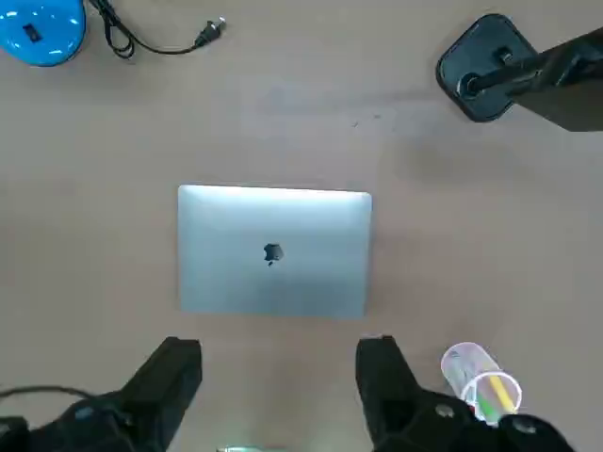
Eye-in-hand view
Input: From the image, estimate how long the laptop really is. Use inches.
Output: Approximately 12.2 inches
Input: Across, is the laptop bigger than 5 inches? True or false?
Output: True
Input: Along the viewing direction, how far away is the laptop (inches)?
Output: Approximately 23.2 inches
